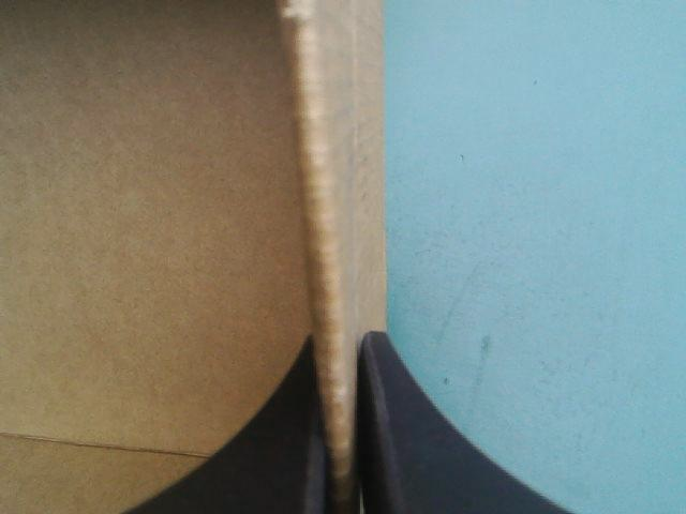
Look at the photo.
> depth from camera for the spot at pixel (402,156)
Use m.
roughly 0.419 m
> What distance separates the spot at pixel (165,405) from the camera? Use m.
roughly 0.192 m
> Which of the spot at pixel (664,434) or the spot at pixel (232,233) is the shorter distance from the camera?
the spot at pixel (232,233)
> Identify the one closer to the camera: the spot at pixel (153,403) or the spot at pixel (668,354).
the spot at pixel (153,403)
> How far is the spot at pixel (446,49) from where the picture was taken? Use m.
roughly 0.442 m
